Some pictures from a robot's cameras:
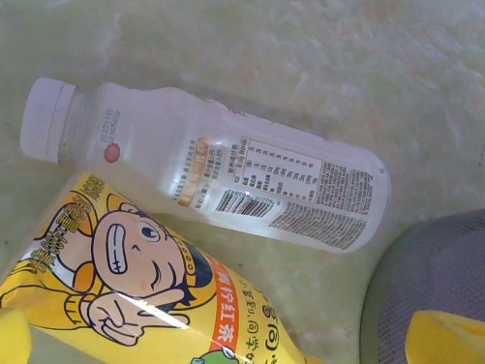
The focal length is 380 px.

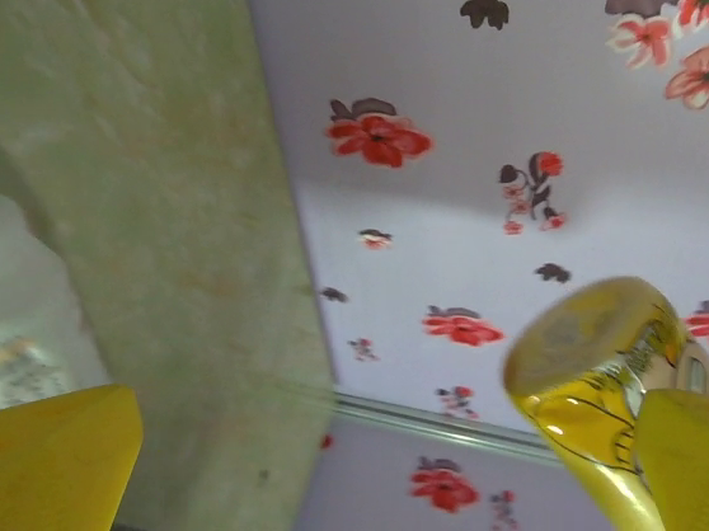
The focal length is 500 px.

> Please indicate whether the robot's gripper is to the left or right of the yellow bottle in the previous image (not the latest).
Right
